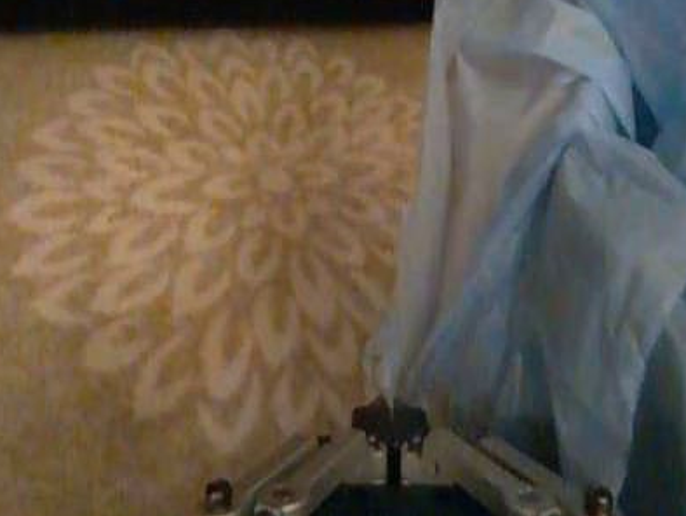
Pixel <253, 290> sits 47.2 cm from the camera.
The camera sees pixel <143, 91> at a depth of 59.7 cm.
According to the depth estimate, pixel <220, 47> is 67.7 cm from the camera.
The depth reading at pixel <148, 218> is 49.5 cm.
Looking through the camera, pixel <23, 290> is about 42.9 cm away.
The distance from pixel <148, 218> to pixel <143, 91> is 15.2 cm.
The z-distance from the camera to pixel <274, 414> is 40.8 cm.
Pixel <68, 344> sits 41.0 cm from the camera.
